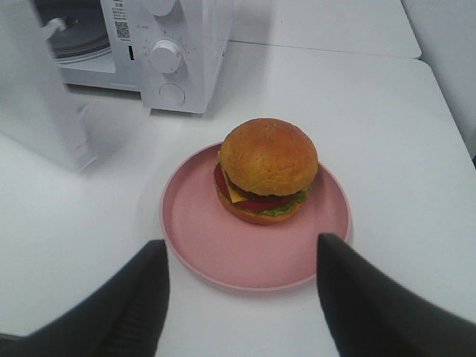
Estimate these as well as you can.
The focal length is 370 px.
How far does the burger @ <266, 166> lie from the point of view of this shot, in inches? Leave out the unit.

14.5

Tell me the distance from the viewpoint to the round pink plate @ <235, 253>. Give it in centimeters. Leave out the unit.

39.5

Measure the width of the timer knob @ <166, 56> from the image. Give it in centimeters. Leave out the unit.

4.1

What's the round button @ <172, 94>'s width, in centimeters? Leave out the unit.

3.6

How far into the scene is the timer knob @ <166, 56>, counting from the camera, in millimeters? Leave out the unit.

453

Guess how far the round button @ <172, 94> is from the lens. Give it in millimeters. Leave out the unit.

516

